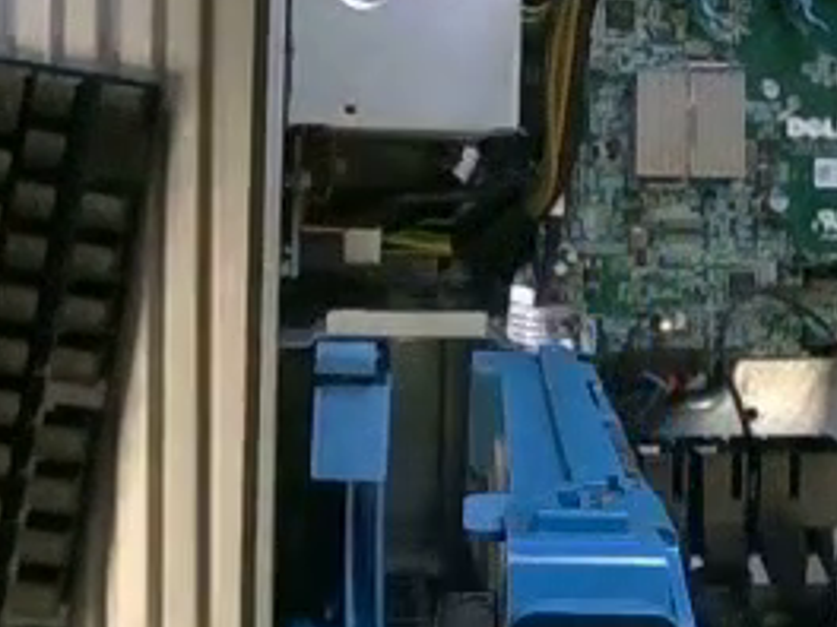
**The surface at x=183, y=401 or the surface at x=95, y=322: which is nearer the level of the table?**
surface at x=183, y=401

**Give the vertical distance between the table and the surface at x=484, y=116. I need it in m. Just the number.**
0.161

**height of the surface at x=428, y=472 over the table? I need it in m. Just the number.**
0.017

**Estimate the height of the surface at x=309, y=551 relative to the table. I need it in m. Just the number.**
0.115

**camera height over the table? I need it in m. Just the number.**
0.500

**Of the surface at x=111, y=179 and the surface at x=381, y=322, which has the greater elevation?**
surface at x=381, y=322

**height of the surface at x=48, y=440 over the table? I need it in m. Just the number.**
0.031

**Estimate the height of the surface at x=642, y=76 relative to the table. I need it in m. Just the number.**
0.024

